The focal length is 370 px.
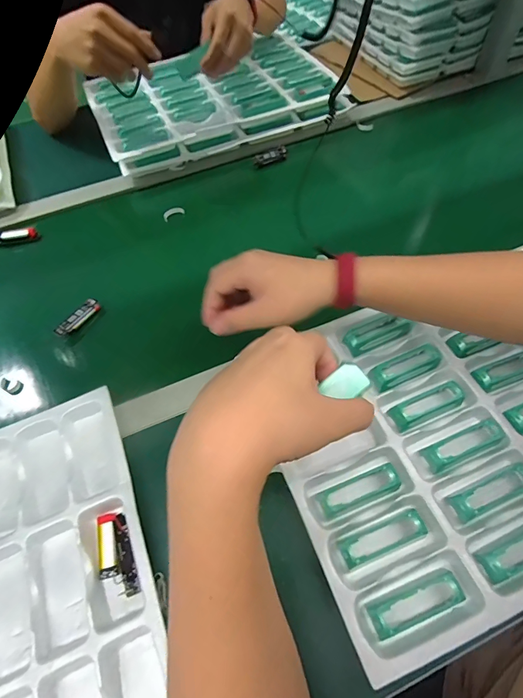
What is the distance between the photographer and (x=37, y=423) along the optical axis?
409 mm

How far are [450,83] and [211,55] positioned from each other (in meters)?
0.525

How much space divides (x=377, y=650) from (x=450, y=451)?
18.9 cm

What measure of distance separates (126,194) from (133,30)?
0.236m

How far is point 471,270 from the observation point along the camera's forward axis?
32.2cm

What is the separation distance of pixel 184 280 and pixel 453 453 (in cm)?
46.1

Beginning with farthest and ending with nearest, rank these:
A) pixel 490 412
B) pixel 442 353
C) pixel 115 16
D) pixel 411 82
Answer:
pixel 411 82 > pixel 115 16 > pixel 442 353 > pixel 490 412

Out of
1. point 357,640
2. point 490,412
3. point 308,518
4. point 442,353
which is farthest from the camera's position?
point 442,353

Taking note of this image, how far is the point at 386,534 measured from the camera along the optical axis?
1.180 feet

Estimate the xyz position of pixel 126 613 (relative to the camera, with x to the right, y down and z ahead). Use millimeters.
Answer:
(-122, 238, 337)

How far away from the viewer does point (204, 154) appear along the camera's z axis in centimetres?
68.3

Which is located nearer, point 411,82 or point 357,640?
point 357,640

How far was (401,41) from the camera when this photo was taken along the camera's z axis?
729 mm

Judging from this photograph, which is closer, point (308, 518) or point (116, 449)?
point (308, 518)

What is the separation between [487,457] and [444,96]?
75.7cm

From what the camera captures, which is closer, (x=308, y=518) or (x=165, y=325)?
(x=308, y=518)

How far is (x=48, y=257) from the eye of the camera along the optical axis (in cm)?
60.6

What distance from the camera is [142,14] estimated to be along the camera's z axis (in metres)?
0.933

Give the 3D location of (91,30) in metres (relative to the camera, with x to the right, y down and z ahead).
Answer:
(-0.233, -0.437, 0.513)

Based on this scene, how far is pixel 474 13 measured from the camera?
72.4 cm

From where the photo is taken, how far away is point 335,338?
44.9 centimetres

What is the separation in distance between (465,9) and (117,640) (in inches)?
43.49

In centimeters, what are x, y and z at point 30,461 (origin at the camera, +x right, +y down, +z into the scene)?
(-24.7, 12.1, 40.1)
